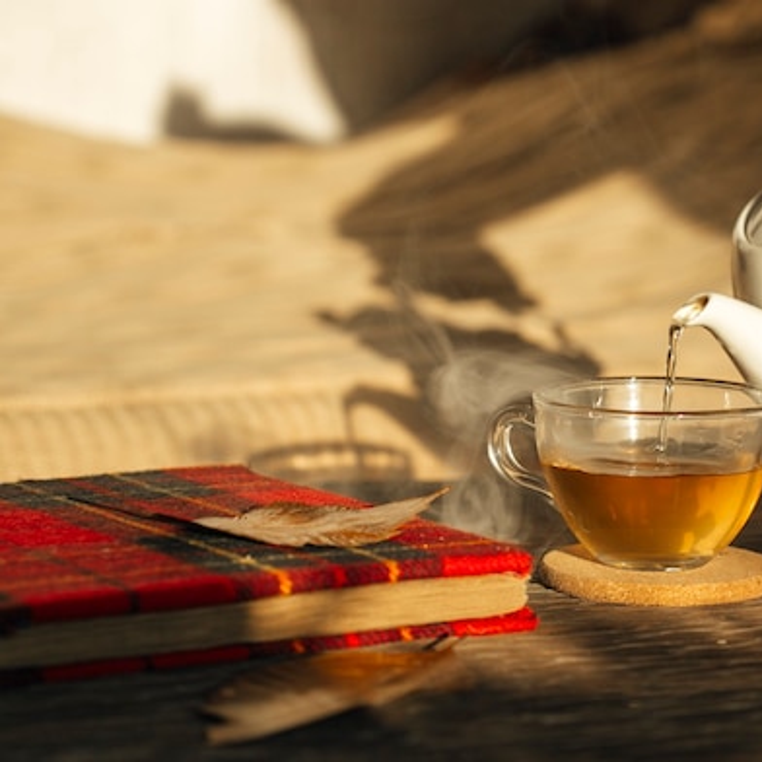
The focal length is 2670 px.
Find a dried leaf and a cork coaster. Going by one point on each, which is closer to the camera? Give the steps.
Dried leaf: pixel (323, 689), depth ≈ 87.9 cm
Cork coaster: pixel (659, 584), depth ≈ 100.8 cm
Depths: 87.9 < 100.8
Answer: dried leaf
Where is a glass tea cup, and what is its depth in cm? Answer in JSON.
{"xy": [646, 463], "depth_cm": 100.8}
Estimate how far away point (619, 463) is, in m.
1.012
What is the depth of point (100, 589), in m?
0.889
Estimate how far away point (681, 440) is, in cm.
100.2
